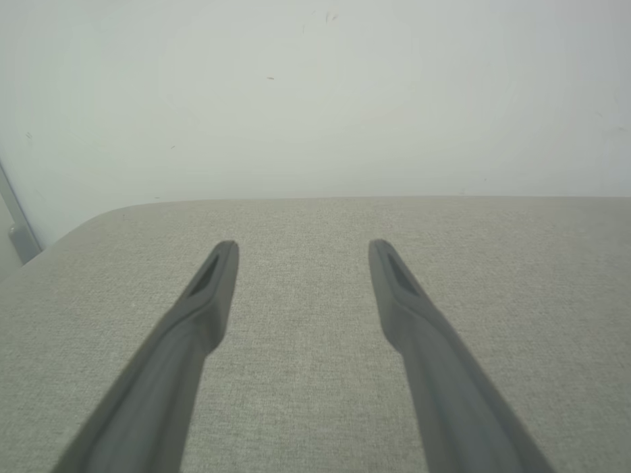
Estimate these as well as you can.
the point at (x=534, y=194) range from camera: 66 cm
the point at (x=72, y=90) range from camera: 61 cm
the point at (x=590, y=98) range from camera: 57 cm
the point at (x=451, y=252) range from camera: 35 cm
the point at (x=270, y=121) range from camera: 62 cm
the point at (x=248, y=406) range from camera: 22 cm
